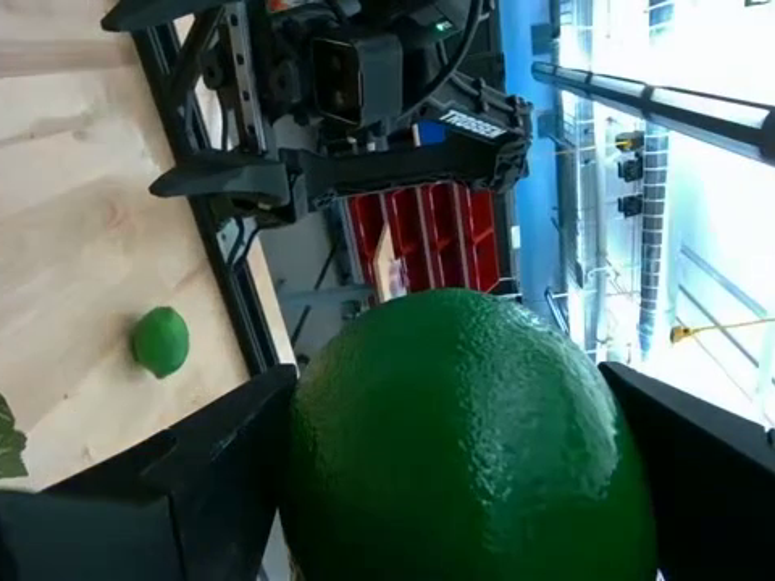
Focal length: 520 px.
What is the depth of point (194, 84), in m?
0.594
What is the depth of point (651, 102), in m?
2.721
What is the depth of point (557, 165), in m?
4.502
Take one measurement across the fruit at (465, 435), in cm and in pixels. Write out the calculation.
True size ≈ 5.3 cm
Edges: (291, 435), (628, 435)
Size in the image = 628 - 291 = 337 px
